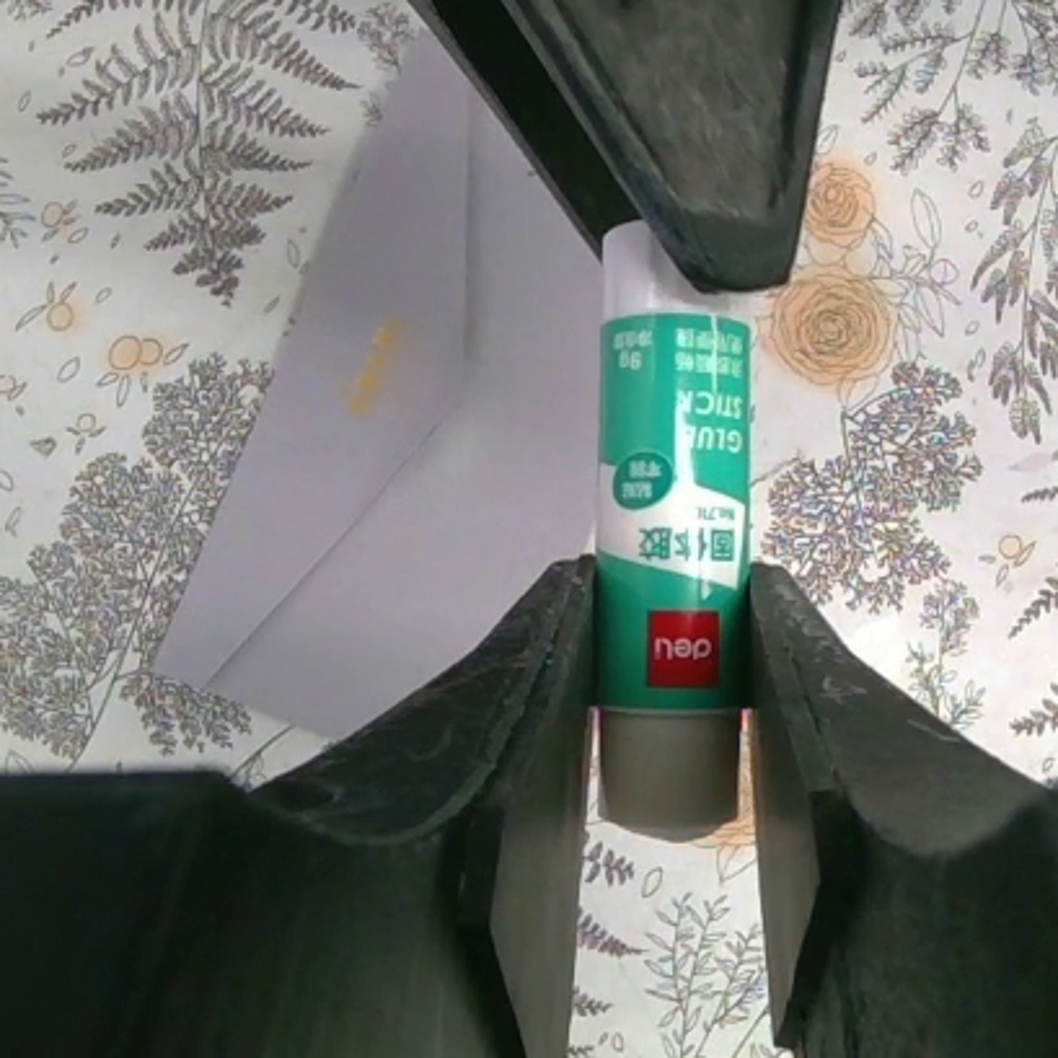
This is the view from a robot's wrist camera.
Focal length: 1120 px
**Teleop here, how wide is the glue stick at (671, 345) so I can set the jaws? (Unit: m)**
0.018 metres

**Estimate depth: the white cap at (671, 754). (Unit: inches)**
5.1 inches

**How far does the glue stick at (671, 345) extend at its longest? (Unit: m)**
0.068 metres

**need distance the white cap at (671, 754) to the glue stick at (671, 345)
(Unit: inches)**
1.9 inches

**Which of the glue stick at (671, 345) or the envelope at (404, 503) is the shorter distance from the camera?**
the glue stick

